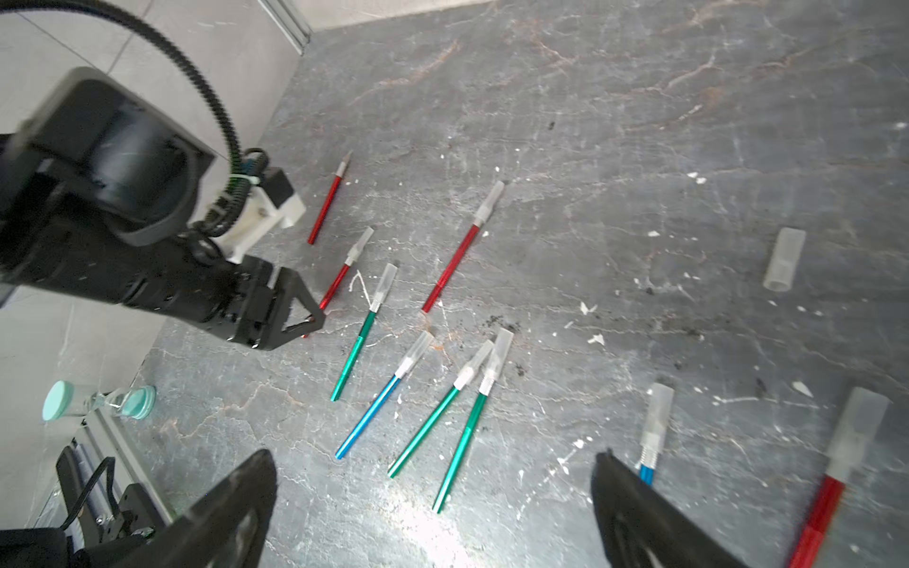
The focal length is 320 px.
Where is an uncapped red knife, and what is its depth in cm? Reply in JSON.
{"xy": [328, 203], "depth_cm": 42.2}
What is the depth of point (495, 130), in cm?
34.7
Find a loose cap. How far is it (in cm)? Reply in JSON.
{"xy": [784, 266], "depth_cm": 20.8}
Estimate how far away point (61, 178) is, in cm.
15.5
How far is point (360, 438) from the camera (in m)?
0.305
